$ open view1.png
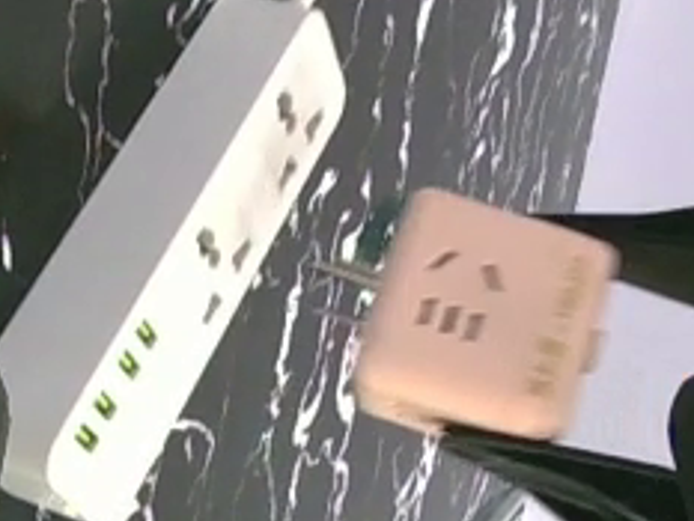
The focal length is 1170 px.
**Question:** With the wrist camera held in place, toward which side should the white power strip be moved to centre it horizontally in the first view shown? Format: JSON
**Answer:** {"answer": "right"}

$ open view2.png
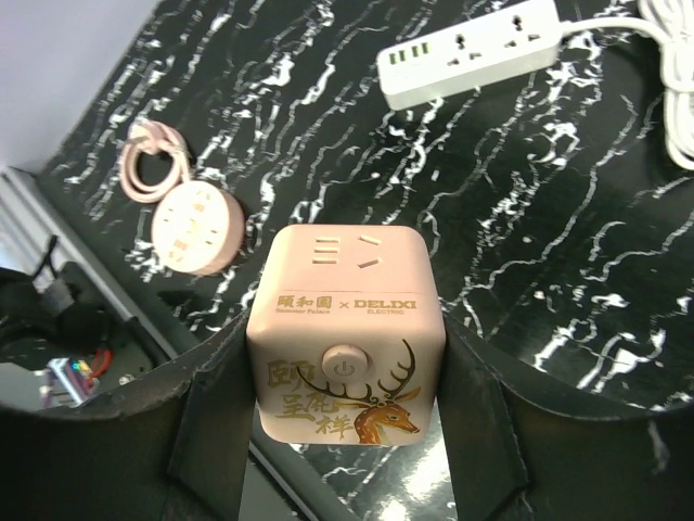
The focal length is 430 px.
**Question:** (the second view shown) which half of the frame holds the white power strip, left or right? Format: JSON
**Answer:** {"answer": "right"}

